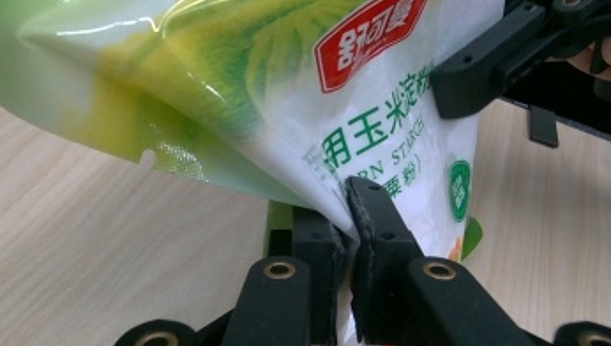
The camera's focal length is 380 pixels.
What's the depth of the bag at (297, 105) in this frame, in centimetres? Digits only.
8.3
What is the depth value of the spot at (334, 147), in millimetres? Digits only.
93
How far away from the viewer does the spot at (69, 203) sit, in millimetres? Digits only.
197
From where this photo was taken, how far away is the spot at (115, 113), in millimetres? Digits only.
69
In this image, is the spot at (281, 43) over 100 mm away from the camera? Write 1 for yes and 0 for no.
0
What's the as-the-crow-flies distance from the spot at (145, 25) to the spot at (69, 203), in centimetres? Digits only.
16.9
